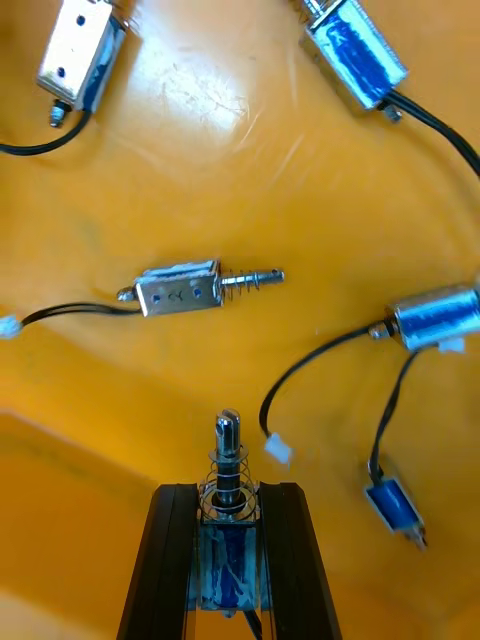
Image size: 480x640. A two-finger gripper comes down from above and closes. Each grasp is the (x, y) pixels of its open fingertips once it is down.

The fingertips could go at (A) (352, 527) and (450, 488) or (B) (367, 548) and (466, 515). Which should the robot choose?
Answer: A

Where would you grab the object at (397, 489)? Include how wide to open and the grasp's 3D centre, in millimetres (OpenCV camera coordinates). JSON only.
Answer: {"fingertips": [[354, 511], [431, 481]], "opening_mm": 38, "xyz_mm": [74, 86, 179]}

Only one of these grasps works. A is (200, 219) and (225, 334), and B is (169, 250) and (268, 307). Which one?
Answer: A

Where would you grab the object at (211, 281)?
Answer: [[204, 232], [221, 325]]

